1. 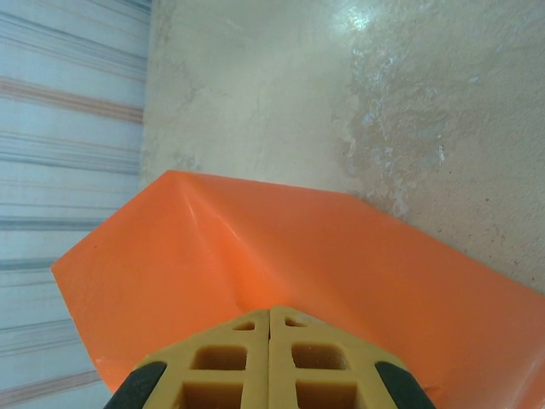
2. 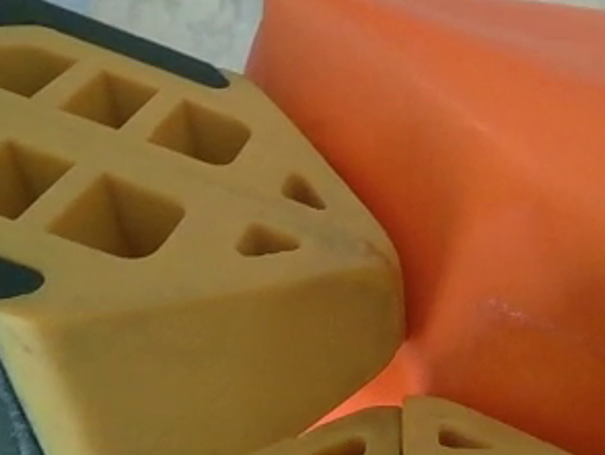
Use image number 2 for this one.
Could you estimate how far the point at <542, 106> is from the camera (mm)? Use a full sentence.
In camera coordinates, the point at <542, 106> has a depth of 86 millimeters.
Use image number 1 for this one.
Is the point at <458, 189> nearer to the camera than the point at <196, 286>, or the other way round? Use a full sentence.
Between the point at <196, 286> and the point at <458, 189>, the one more in the foreground is the point at <196, 286>.
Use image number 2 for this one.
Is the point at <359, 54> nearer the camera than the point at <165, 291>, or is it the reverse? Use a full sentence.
Checking the point at <359, 54> against the point at <165, 291>, the one with less depth is the point at <165, 291>.
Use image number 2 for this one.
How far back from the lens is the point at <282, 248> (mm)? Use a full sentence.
The camera sees the point at <282, 248> at a depth of 88 millimeters.
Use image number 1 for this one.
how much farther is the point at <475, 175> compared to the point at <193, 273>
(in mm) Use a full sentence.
From the camera, the point at <475, 175> is more distant than the point at <193, 273> by 66 millimeters.
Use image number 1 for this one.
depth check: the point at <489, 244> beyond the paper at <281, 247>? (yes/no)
Yes.
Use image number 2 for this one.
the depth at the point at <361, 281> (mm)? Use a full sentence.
Relative to the camera, the point at <361, 281> sits at a depth of 87 millimeters.
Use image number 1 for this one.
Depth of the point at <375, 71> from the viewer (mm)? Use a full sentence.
The depth at the point at <375, 71> is 252 millimeters.
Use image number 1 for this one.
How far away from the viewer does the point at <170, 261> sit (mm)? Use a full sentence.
Seen from the camera, the point at <170, 261> lies at a depth of 135 millimeters.
